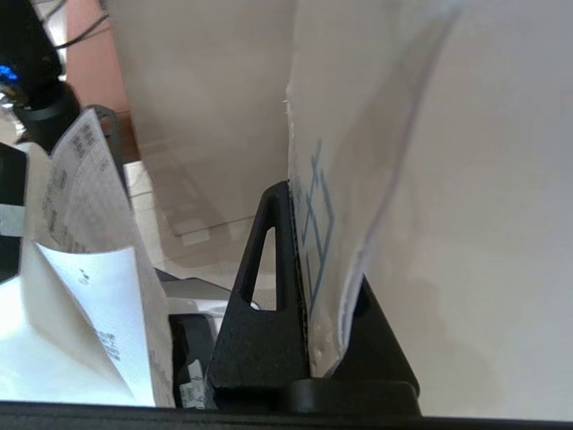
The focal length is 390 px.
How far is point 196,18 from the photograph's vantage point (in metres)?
0.593

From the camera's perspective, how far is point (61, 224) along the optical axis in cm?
24.0

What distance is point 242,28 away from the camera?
0.628 meters

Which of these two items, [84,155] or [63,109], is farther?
[63,109]

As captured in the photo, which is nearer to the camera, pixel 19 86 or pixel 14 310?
pixel 14 310

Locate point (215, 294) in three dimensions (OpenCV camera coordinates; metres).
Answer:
(-0.131, 0.143, 0.695)

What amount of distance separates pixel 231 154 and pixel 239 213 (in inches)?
8.05

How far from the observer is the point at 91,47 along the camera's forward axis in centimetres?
80.0

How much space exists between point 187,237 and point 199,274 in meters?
0.114

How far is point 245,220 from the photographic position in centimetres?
101.0

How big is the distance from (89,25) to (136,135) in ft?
1.084

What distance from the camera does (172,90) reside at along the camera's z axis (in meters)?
0.675

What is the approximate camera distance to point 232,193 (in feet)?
3.101

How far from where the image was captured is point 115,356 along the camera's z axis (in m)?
0.243

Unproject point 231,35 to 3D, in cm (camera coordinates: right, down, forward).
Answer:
(-9.3, -29.7, 63.1)

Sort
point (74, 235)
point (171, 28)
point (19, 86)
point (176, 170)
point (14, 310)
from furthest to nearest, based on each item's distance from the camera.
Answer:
1. point (176, 170)
2. point (171, 28)
3. point (19, 86)
4. point (74, 235)
5. point (14, 310)

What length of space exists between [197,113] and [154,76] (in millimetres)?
111
